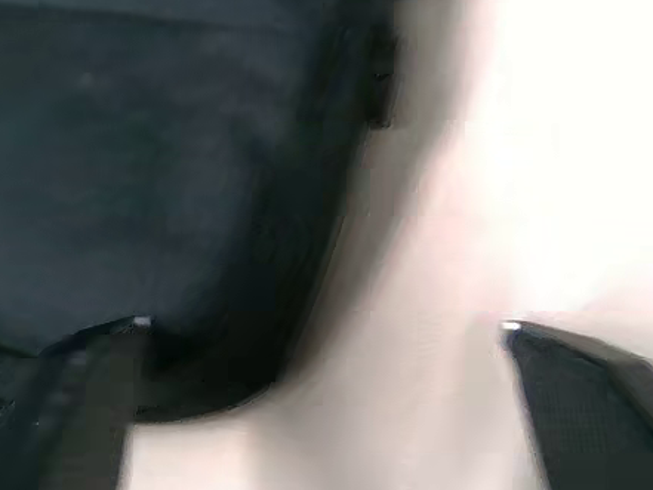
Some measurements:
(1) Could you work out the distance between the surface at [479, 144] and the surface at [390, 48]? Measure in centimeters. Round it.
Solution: 3 cm
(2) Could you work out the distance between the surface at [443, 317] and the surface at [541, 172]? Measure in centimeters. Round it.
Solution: 3 cm
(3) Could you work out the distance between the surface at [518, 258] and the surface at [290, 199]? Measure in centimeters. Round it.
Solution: 5 cm
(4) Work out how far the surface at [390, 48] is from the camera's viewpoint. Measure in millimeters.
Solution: 128 mm
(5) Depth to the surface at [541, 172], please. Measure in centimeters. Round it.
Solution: 12 cm
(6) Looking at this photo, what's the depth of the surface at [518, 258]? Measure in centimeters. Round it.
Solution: 11 cm
